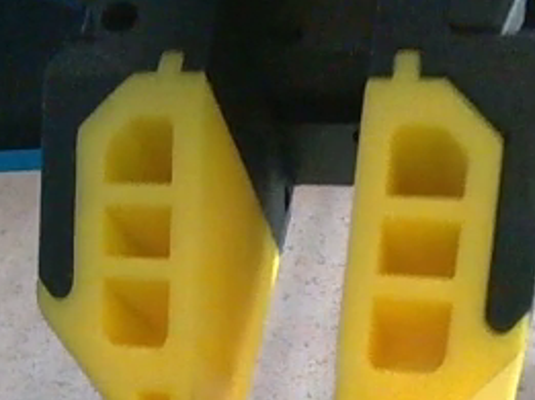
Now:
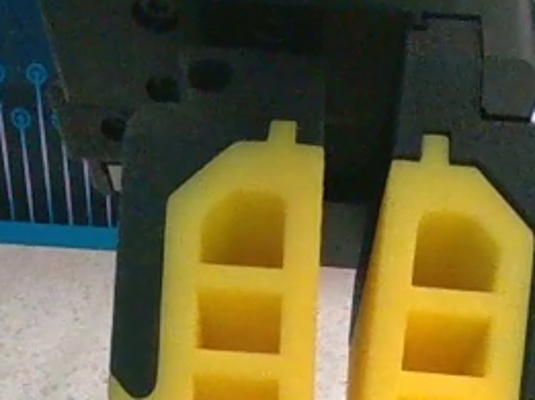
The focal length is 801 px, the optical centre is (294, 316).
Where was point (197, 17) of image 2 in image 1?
moved
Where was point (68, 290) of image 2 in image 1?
hidden
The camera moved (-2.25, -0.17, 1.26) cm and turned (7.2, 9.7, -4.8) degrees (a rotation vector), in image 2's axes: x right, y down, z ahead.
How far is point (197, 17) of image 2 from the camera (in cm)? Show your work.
Same point in image 1: it moved, so can't triangulate
Estimated depth ≈ 11.0 cm
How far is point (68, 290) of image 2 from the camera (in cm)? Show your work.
Same point in image 1: hidden, so can't triangulate
Estimated depth ≈ 60.3 cm
